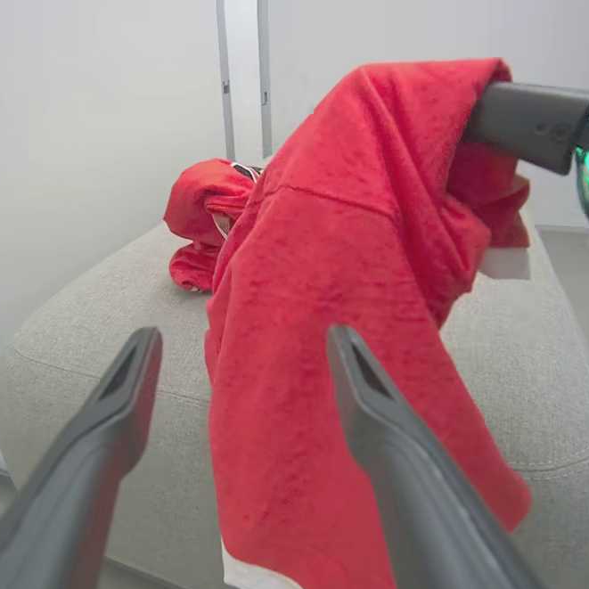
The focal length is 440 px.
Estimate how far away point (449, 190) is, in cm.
16.1
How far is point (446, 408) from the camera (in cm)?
15.4
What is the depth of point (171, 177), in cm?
114.9
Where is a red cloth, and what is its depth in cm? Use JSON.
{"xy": [210, 190], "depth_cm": 35.1}
